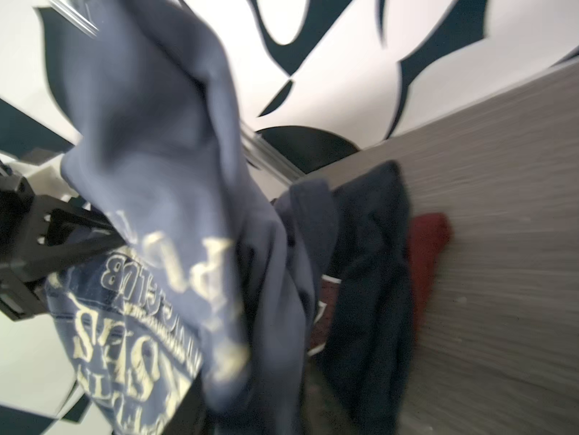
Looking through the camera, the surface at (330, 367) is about 8.4cm away.
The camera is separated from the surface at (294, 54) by 29.2cm.
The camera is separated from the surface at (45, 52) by 31.7cm.
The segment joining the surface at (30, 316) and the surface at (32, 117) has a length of 40.8cm.
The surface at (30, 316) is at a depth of 16.5cm.
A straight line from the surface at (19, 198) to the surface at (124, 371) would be 13.9cm long.
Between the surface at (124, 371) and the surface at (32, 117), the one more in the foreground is the surface at (124, 371).
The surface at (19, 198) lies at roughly 15.5cm from the camera.
